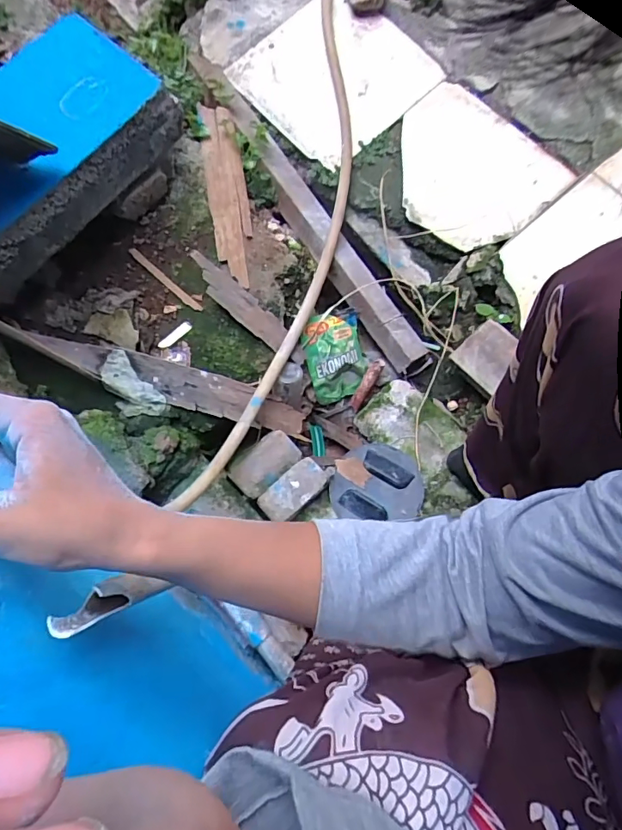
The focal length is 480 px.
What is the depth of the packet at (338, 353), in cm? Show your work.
Opposite edges: (323, 314), (343, 399)
Actual span ~ 14.6 cm
Span in the image = sqrt((343 - 323)**2 + (399 - 314)**2) = 87 px
Depth = focal length * actual span / span in the image = 480 * 14.6 / 87 = 80.6 cm
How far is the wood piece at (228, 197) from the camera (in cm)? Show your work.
Opposite edges: (212, 109), (243, 288)
Actual span ~ 29.6 cm
Span in the image = sqrt((243 - 212)**2 + (288 - 109)**2) = 182 px
Depth = focal length * actual span / span in the image = 480 * 29.6 / 182 = 78.1 cm
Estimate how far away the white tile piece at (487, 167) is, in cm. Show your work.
Opposite edges: (403, 116), (534, 217)
Actual span ~ 28.0 cm
Span in the image = sqrt((534 - 403)**2 + (217 - 116)**2) = 165 px
Depth = focal length * actual span / span in the image = 480 * 28.0 / 165 = 81.5 cm
